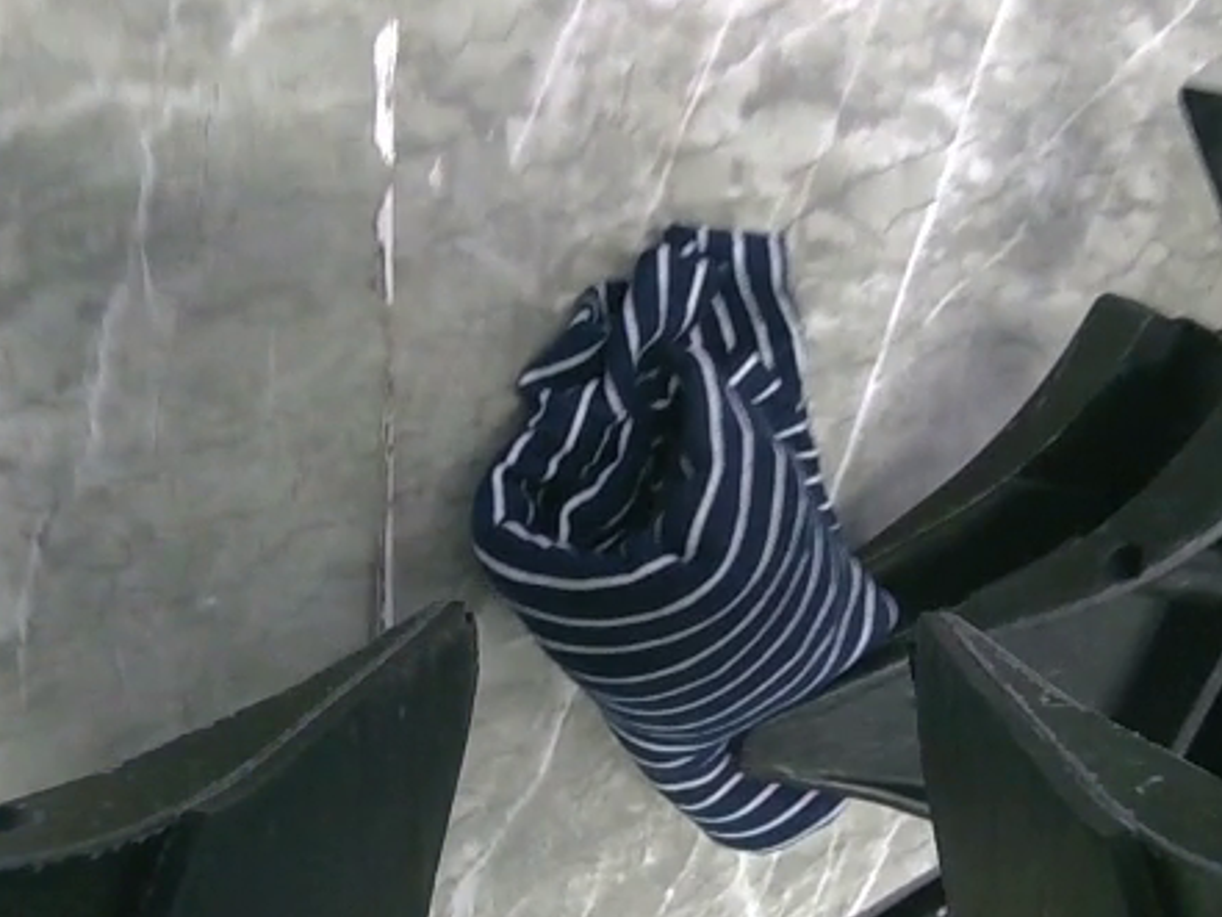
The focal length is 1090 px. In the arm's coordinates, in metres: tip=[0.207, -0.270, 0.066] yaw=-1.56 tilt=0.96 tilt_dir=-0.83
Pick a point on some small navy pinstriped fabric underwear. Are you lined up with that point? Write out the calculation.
Small navy pinstriped fabric underwear: at (658, 524)
Where the gripper would land if lowered vertically: (559, 575)
Error right in the image ≈ 0.017 m
Error up in the image ≈ 0.005 m
Image right, in the arm's axes = (cos(yaw), sin(yaw)) = (cos(-1.56), sin(-1.56)) = (0.011, -1.000)
Image up, in the arm's axes = (-sin(yaw), cos(yaw)) = (1.000, 0.011)
Move = error right * image right + error up * image up = 0.017 * (0.011, -1.000) + 0.005 * (1.000, 0.011) = (0.005, -0.017) m
New position = tip + move = (0.207, -0.270) + (0.005, -0.017) = (0.212, -0.287) m
Length of the move = sqrt(0.005^2 + (-0.017)^2) = 0.018 m
Lined up (within 0.02 m)? 0.018 < 0.02, so yes
